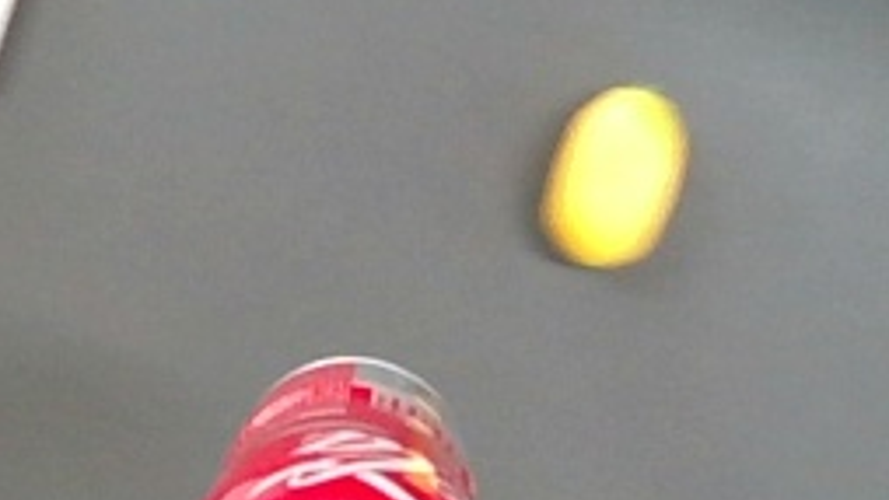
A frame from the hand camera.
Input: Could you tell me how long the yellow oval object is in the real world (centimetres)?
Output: around 8.3 cm
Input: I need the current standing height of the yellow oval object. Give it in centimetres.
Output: around 4.3 cm
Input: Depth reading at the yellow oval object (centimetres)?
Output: around 60.9 cm
